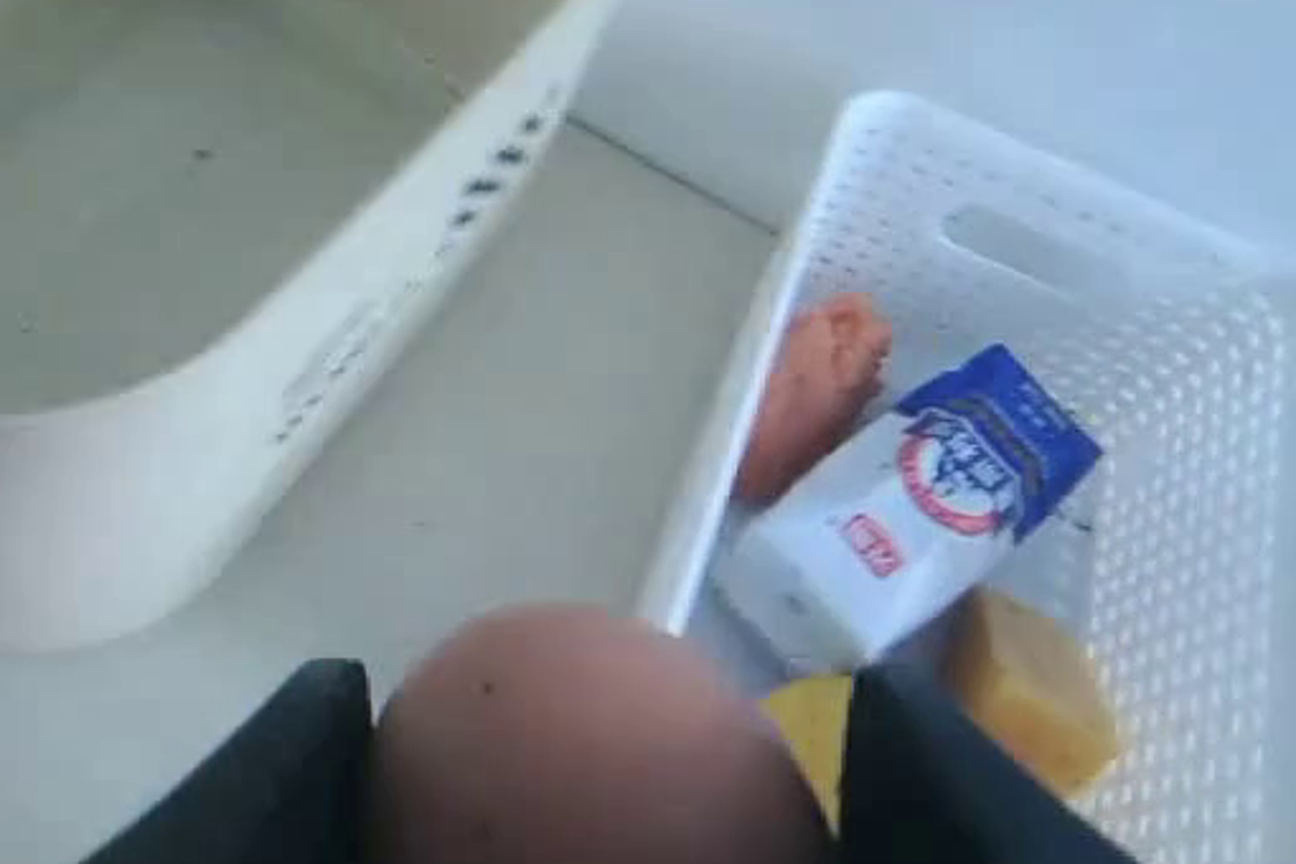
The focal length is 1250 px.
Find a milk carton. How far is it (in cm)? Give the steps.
Position in the image: (916, 509)
Opposite edges: (762, 642), (1051, 394)
Apparent size = √((1051 − 762)² + (642 − 394)²) = 381 px
Physical size ≈ 10.8 cm
Depth = focal length × physical size / apparent size = 1250 × 10.8 / 381 = 35.4 cm
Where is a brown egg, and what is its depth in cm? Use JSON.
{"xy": [600, 862], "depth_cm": 9.2}
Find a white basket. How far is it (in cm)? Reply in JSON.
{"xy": [1218, 606], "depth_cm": 32.1}
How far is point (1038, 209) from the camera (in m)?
0.355
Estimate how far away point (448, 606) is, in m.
0.334
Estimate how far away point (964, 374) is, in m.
0.360
